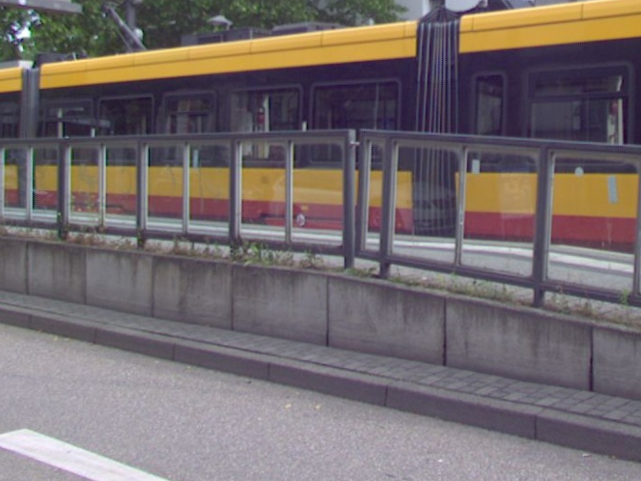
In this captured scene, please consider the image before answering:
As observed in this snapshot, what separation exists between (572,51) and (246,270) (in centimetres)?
646

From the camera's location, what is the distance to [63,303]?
888 cm

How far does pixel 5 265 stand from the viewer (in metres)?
9.62

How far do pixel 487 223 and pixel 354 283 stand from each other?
6601 mm

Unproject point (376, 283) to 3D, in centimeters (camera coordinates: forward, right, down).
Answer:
(629, 37, 27)

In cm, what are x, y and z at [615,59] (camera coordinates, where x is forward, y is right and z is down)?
(1126, 356, -211)

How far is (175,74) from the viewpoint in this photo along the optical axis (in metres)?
17.3

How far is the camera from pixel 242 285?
7135 mm

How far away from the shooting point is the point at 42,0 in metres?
11.6

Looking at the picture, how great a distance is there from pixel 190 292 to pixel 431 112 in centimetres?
663

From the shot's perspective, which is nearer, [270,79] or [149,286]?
[149,286]

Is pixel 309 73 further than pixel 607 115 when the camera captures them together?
Yes

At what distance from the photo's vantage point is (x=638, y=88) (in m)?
11.0

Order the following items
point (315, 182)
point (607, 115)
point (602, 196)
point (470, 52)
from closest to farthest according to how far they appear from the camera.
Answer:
point (602, 196) → point (470, 52) → point (607, 115) → point (315, 182)

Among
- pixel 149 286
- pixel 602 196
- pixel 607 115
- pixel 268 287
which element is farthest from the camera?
pixel 607 115

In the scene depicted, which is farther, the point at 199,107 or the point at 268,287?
the point at 199,107

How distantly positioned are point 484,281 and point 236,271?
6.77 ft

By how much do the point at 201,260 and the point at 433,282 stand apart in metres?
2.19

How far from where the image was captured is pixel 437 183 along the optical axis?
1332 cm

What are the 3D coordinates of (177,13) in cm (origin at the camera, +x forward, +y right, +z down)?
(3787, -566, -876)

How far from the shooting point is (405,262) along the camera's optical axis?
6.11 metres

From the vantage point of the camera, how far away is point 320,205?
1483 centimetres

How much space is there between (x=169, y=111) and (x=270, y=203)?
3.25 m
